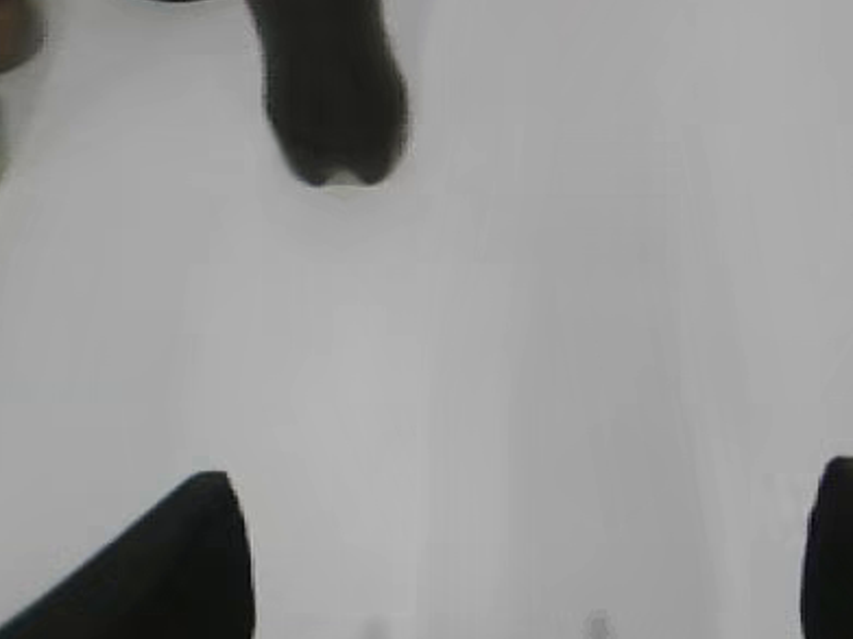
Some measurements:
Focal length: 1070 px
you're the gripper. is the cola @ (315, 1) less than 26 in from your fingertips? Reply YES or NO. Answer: YES.
